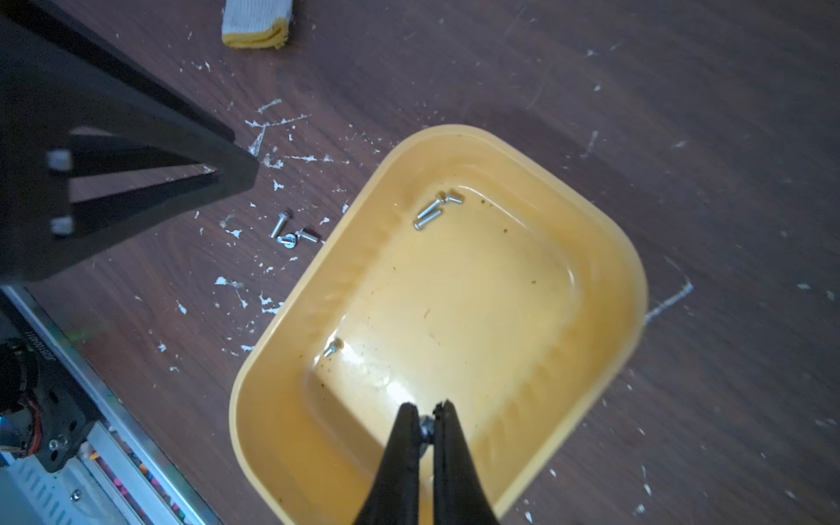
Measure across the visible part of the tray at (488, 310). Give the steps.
Physical span: about 16.4 cm
Edge pixels: (307, 270), (557, 447)
Span in the image = sqrt((557 - 307)^2 + (447 - 270)^2) = 306 px
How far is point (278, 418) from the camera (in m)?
0.213
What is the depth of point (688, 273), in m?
0.202
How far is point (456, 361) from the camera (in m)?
0.224
